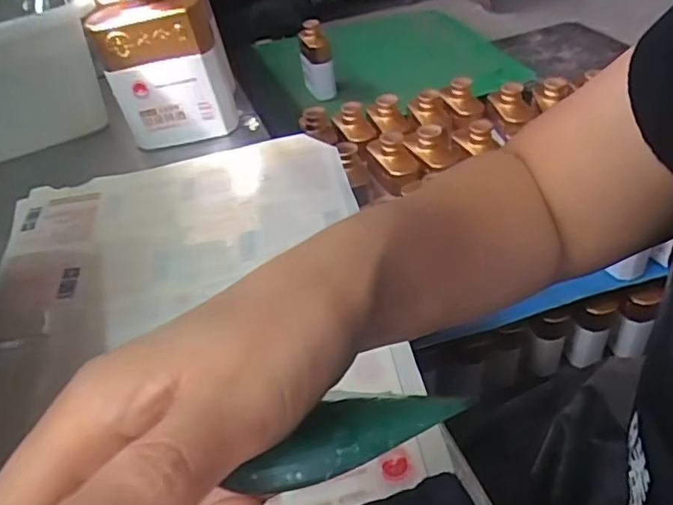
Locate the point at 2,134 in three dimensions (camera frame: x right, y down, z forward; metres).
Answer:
(-0.392, -0.138, 0.679)

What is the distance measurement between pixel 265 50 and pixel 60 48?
1.373 m

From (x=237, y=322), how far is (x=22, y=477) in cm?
6.5

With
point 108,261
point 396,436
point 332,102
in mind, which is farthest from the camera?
point 332,102

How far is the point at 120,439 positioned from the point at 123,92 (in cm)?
50.3

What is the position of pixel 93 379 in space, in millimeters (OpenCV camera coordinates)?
(-64, 33, 153)

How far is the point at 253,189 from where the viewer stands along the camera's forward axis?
54.3 centimetres

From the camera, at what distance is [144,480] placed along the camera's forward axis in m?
0.117

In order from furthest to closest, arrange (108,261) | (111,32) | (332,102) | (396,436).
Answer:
(332,102) > (111,32) > (108,261) > (396,436)

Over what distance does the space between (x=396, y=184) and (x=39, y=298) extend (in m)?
0.570

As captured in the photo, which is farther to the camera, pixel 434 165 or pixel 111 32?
pixel 434 165

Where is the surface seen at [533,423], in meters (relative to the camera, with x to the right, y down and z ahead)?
(0.151, 0.132, 0.441)

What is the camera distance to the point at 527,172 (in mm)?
293

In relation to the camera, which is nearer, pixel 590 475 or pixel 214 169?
pixel 590 475

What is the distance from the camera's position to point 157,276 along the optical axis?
0.473 metres

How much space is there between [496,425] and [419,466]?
15.5 cm

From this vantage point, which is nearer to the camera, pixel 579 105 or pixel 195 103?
pixel 579 105

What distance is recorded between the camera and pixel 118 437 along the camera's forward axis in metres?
0.147

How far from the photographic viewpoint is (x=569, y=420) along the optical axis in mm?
389

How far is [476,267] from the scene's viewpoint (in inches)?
10.28

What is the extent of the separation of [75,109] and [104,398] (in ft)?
1.956

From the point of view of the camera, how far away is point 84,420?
147 mm

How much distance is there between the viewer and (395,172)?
90.6cm
